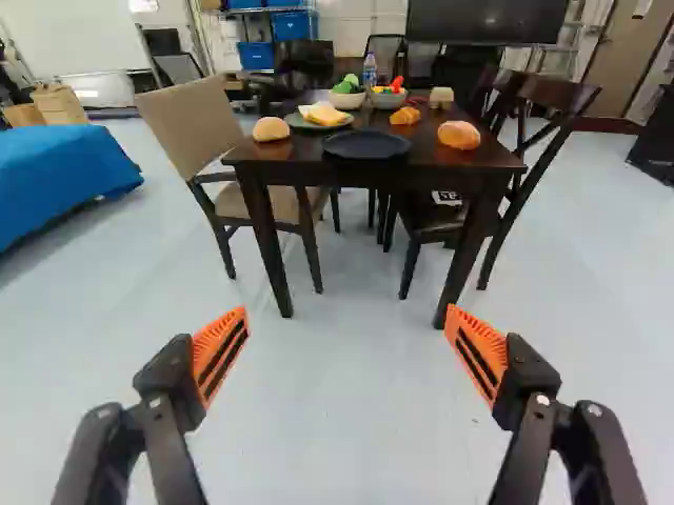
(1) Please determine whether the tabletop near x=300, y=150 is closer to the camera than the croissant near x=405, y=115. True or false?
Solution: True
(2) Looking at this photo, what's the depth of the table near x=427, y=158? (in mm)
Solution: 629 millimeters
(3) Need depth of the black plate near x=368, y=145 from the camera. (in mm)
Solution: 691 millimeters
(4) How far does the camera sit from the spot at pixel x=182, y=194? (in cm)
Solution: 195 centimeters
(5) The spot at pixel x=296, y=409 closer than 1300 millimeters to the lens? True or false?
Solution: True
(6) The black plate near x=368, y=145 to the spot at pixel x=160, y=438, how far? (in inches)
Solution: 29 inches
